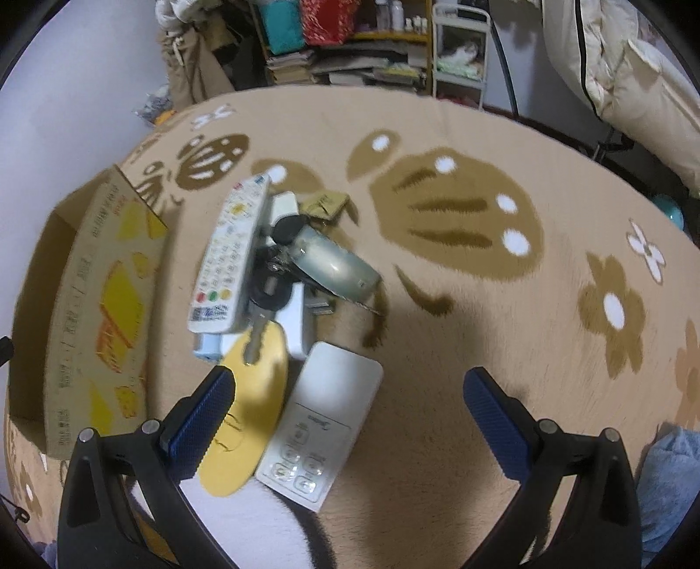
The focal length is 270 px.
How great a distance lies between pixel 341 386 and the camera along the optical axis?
0.15 meters

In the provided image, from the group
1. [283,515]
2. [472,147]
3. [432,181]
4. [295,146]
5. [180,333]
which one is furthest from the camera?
[295,146]

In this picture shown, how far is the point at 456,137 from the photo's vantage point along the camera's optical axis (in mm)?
261

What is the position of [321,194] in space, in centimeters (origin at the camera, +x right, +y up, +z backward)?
(-2.4, 8.7, -23.3)

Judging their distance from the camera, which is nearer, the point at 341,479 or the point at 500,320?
the point at 341,479

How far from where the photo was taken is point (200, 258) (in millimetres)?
226

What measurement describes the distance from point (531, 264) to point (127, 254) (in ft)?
1.13

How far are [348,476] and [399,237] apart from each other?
6.98 inches

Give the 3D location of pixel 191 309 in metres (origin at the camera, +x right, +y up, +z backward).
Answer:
(-0.107, -0.013, -0.162)

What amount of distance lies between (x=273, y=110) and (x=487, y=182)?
32.7cm

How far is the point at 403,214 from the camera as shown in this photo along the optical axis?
0.22 metres

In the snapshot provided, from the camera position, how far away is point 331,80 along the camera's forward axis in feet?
2.79

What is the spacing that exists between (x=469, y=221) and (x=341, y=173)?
0.425 feet

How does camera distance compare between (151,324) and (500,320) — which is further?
(151,324)

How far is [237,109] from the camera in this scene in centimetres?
36.5

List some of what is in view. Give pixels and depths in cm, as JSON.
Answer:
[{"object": "flat white rectangular remote", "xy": [322, 420], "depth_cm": 14.7}]

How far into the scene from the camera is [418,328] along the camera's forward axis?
0.578 feet

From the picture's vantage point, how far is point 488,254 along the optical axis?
19.1 centimetres
